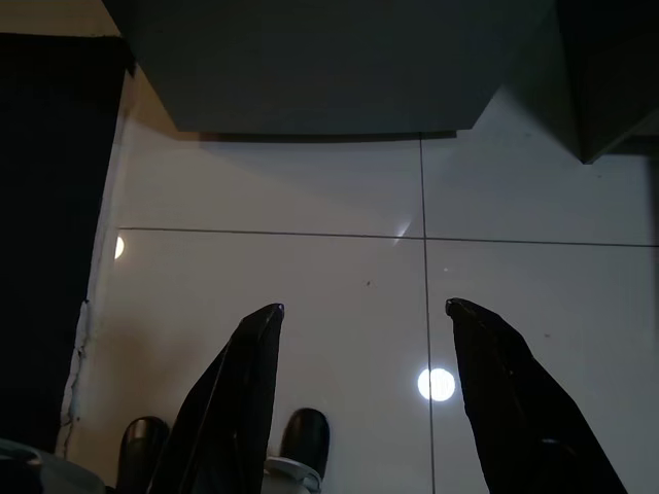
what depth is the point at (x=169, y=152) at Roughly 717mm.
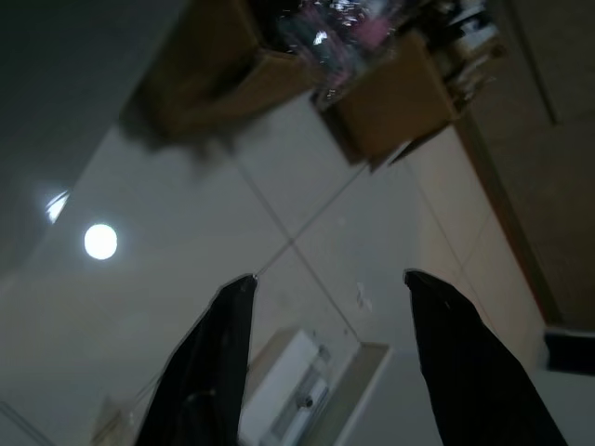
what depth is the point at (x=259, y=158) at Roughly 905mm.
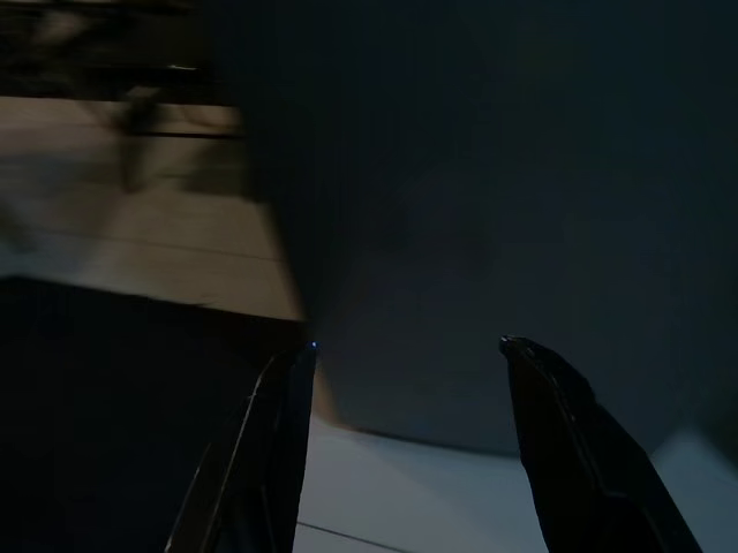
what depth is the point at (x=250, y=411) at Roughly 81mm.
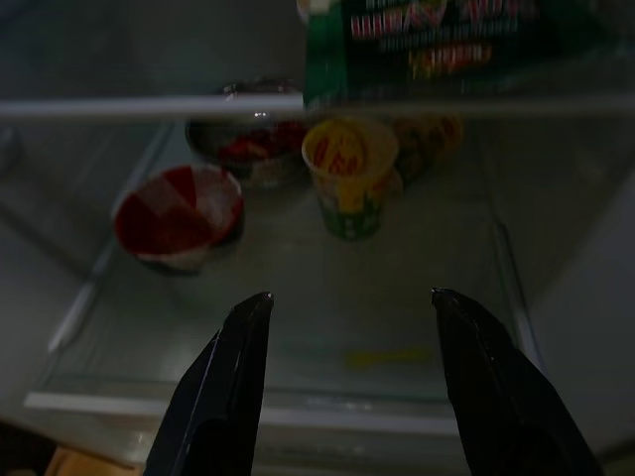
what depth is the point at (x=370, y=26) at Roughly 196mm.
